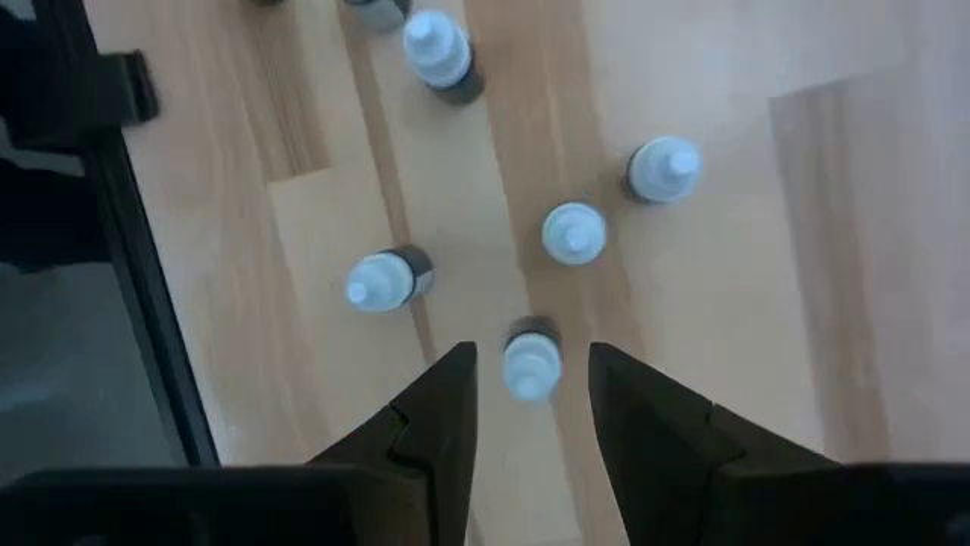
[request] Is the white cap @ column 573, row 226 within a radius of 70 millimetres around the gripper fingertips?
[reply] yep
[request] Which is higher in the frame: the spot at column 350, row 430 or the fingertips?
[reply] the fingertips
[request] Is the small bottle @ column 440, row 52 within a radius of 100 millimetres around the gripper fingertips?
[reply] yep
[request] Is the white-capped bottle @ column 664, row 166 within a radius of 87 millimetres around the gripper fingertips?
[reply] yep
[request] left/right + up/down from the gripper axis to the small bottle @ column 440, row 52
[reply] left: 23 millimetres / up: 65 millimetres
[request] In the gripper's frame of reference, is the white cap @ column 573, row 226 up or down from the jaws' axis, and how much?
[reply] up: 22 millimetres
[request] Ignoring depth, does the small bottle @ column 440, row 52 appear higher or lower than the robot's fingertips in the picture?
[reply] higher
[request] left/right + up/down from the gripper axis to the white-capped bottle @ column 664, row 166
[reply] right: 34 millimetres / up: 38 millimetres
